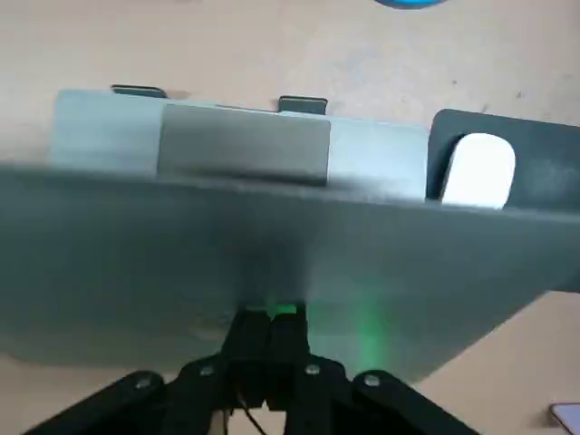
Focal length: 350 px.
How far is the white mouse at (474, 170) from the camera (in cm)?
31.8
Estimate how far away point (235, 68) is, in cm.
29.8
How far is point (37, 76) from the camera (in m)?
0.29
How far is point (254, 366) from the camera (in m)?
0.11
